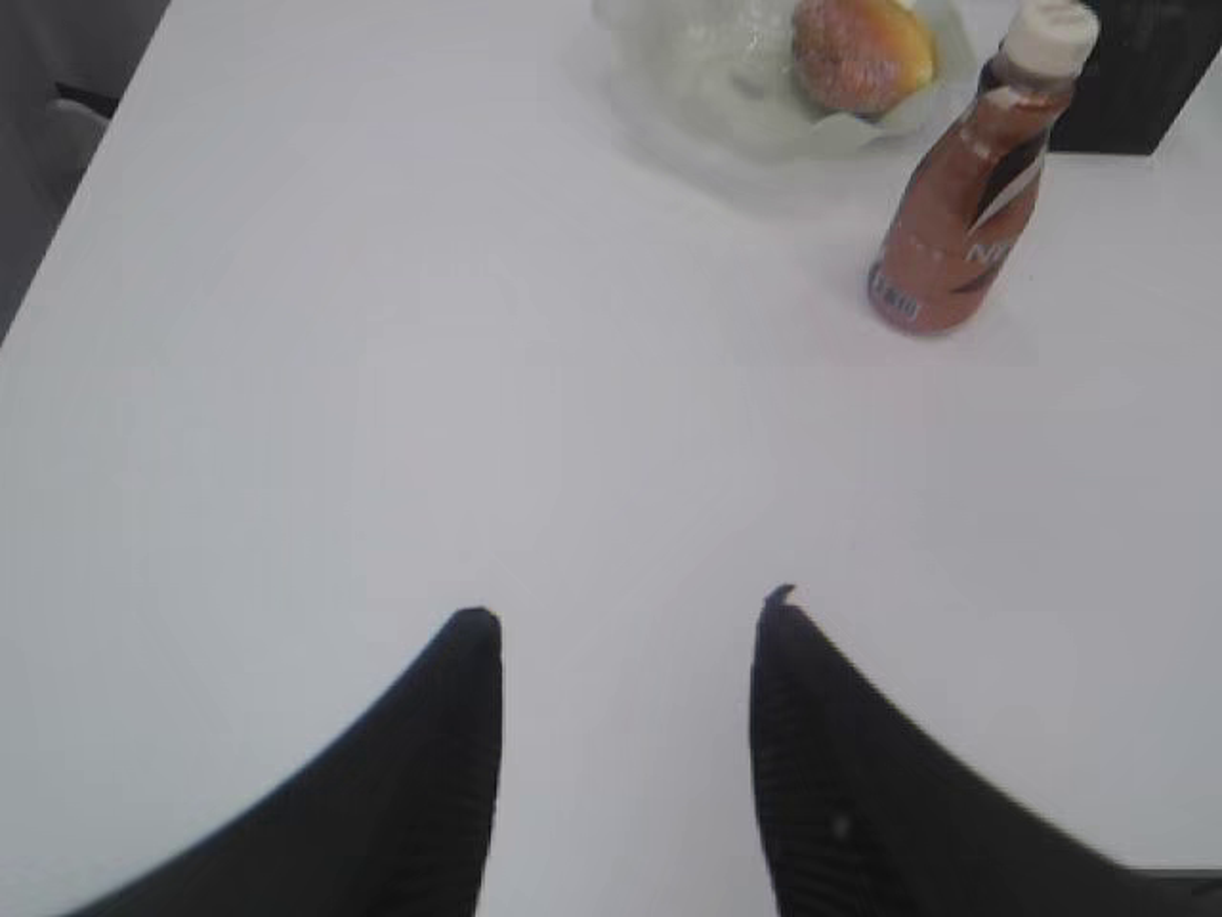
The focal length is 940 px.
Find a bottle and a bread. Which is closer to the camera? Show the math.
Bottle: at (969, 199), depth ~ 41.1 cm
Bread: at (863, 52), depth ~ 52.2 cm
Depths: 41.1 < 52.2
Closer to the camera: bottle
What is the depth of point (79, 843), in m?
0.324
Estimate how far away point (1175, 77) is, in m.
0.526
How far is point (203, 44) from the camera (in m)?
0.574
